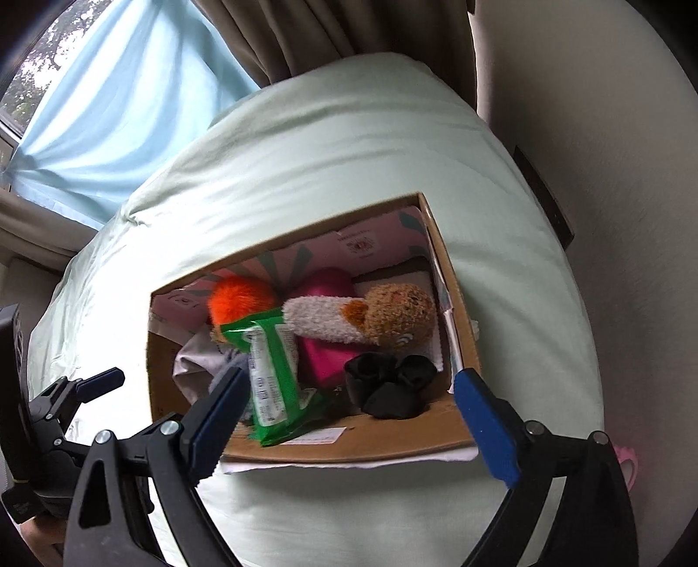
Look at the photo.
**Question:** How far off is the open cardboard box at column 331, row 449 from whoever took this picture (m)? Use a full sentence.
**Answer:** The z-distance from the camera to the open cardboard box at column 331, row 449 is 0.156 metres.

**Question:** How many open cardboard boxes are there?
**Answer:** One

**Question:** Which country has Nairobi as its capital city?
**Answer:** Nairobi is the capital of Kenya.

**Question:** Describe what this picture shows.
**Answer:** An open cardboard box holding a fuzzy brown and white toy, a green packet, cloth and other small items sits on a pale green bedsheet, with gripper arms reaching in from the bottom of the view.

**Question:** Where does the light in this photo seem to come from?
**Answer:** Daylight comes in from the window at the upper left.

